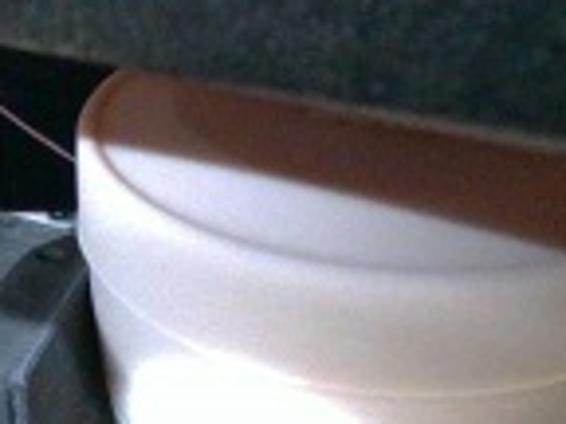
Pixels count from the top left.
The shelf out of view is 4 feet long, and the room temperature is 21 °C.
Which is farther away in this picture, point 92,406 or point 194,335? Reply in plain English.
Answer: Point 92,406 sits farther back.
Distance of the white-lidded jar near 379,347 from the lens? Reply in plain English.
Answer: 6.5 cm or so.
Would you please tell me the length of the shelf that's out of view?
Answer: The shelf is 4 feet long.
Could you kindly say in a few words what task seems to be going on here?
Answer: Unclear, perhaps approaching a container
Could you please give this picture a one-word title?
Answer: Closeup
Calculate the distance from the white-lidded jar near 379,347 to point 222,339. Reply in plain English.
Answer: They're about 1.3 cm apart.
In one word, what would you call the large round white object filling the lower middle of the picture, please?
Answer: Container
depth of point 516,367
Reply in plain English.
Answer: Roughly 6.7 cm.
